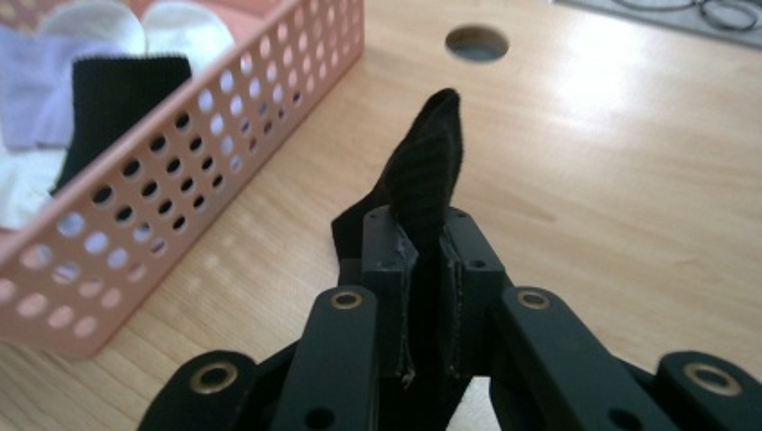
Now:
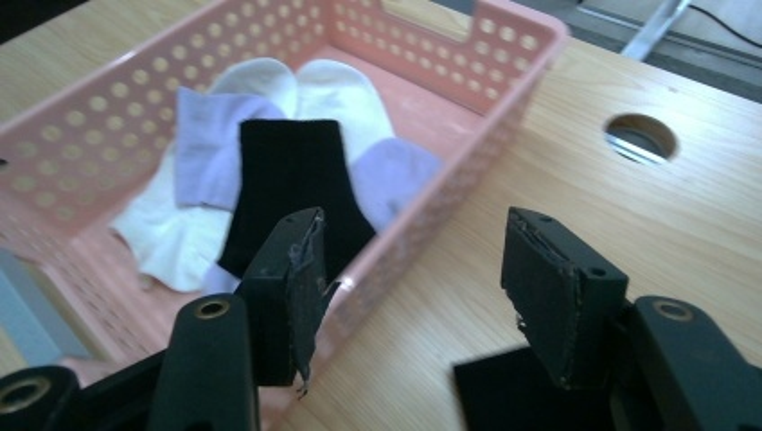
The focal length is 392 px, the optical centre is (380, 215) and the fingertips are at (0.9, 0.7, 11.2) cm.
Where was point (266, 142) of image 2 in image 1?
[104, 79]
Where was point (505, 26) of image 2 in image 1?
out of view
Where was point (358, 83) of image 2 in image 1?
[208, 23]
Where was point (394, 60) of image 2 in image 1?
out of view
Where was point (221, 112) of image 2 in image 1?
[54, 54]
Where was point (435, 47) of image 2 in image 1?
out of view
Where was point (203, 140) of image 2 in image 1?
[33, 81]
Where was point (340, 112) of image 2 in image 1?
[189, 49]
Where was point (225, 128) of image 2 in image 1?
[59, 70]
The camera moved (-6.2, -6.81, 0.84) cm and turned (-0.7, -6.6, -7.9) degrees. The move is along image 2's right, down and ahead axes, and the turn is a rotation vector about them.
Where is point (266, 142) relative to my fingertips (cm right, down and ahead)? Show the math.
Same point in image 1: (104, 79)
Lens distortion: small
With the camera's turn undone = (104, 79) rotated by (0.7, 6.6, 7.9) degrees = (185, 51)
Parallax in y = 51 − 142 = -91 px
Pixels from centre = 51 − 215 = -164 px
Depth = (focal length × move down − pixels from centre × move ahead) / parallax = (392 × (-6.81) − (-164) × 0.84) / (-91) = (-2669.52 − (-137.76)) / (-91) = -2531.76 / (-91) = 27.8 cm
Right of the camera = (x − centre x) × depth / focal length = (266 − 380) × 27.8 / 392 = -8.1 cm
Down from the camera = (y − centre y) × depth / focal length = (142 − 215) × 27.8 / 392 = -5.2 cm
From the fingertips = (right, down, depth) − fingertips = (-8.1, -5.2, 27.8) − (0.9, 0.7, 11.2) = (-9.0, -5.9, 16.6) cm
Between the fingers? no
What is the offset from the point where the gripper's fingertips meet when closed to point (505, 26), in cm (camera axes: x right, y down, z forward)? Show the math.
Same point in image 1: out of view, so can't triangulate
Depth by eye ≈ 24.6 cm
Right of the camera ≈ 8.0 cm
Down from the camera ≈ -12.0 cm
From the fingertips = (right, down, depth) − fingertips = (8.0, -12.0, 24.6) − (0.9, 0.7, 11.2) = (7.1, -12.7, 13.4) cm
Between the fingers? no
